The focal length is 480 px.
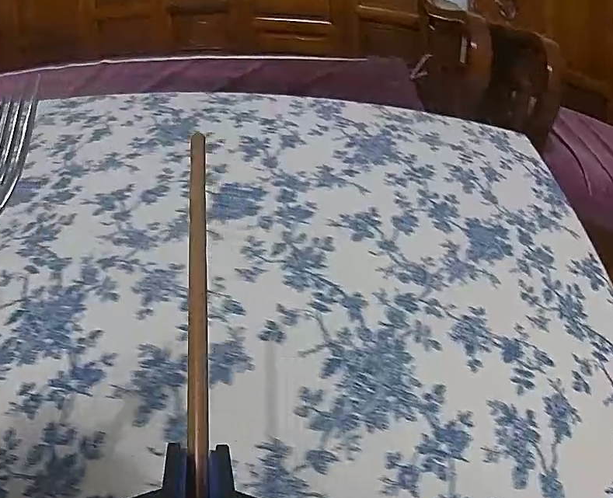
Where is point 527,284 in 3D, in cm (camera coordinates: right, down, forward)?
(19.0, 2.1, 37.8)

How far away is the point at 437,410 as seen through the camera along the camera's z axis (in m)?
0.275

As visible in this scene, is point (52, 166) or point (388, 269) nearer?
point (388, 269)

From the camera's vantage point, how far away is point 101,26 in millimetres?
1182

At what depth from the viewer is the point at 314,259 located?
0.375 metres

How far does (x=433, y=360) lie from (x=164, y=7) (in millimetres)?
1217

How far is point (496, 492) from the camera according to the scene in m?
0.235

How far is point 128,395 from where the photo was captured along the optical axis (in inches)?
10.33

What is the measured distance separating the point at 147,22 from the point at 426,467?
4.254ft

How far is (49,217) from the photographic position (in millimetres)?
403

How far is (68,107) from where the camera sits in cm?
62.0

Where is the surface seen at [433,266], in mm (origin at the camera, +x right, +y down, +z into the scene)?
(104, 11, 382)

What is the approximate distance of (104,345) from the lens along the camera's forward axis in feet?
0.954

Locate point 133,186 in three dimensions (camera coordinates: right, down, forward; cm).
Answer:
(-16.6, -6.5, 44.6)

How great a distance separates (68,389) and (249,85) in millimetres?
859

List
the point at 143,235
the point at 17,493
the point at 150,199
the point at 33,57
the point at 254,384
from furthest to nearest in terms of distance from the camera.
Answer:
the point at 33,57 → the point at 150,199 → the point at 143,235 → the point at 254,384 → the point at 17,493

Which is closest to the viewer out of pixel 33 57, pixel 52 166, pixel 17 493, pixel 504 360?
pixel 17 493

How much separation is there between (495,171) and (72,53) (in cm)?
121.9

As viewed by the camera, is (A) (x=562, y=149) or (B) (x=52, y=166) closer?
(B) (x=52, y=166)

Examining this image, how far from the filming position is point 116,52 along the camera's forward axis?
1211mm

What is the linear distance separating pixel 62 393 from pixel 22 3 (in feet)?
4.659

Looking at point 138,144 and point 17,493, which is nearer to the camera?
point 17,493

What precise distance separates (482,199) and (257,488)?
371 mm
